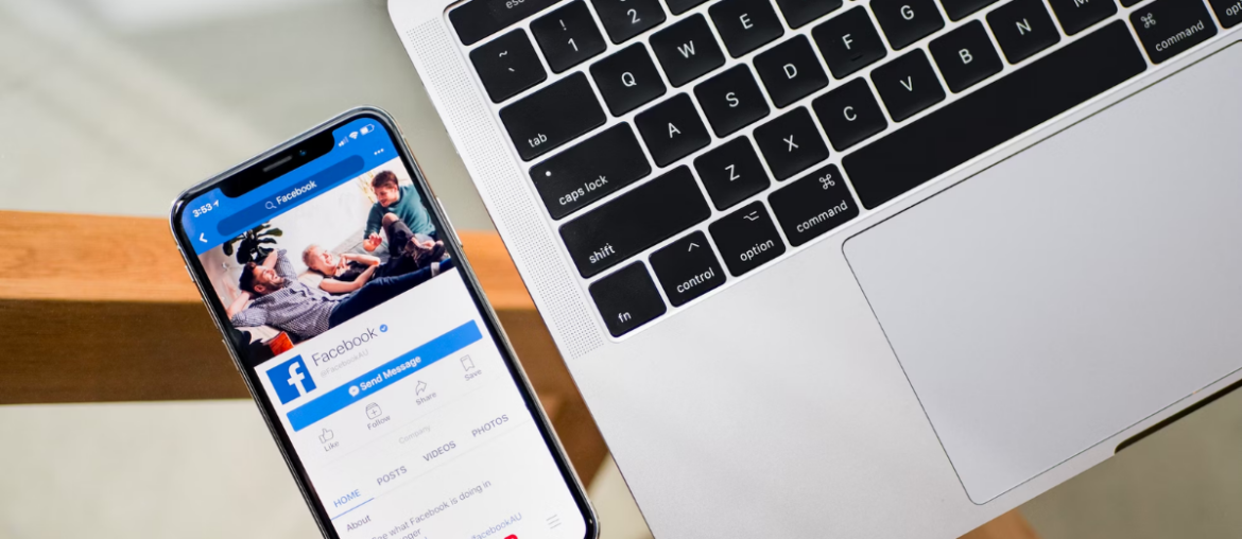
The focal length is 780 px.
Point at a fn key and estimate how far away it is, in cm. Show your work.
Location: (627, 299)
Endpoints: (600, 313), (655, 284)
Size in the image = sqrt((655 - 600)^2 + (313 - 284)^2) = 62 px
Real size ≈ 1.7 cm
Distance = focal length * real size / size in the image = 780 * 1.7 / 62 = 21.4 cm
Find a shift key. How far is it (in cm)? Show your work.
Location: (635, 221)
Endpoints: (569, 255), (699, 189)
Size in the image = sqrt((699 - 569)^2 + (255 - 189)^2) = 146 px
Real size ≈ 4.0 cm
Distance = focal length * real size / size in the image = 780 * 4.0 / 146 = 21.4 cm
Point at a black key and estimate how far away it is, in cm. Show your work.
Location: (994, 114)
Endpoints: (852, 183), (1133, 44)
Size in the image = sqrt((1133 - 852)^2 + (183 - 44)^2) = 313 px
Real size ≈ 9.0 cm
Distance = focal length * real size / size in the image = 780 * 9.0 / 313 = 22.4 cm
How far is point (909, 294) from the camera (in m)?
0.225
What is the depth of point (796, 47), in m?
0.219
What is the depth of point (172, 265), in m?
0.236
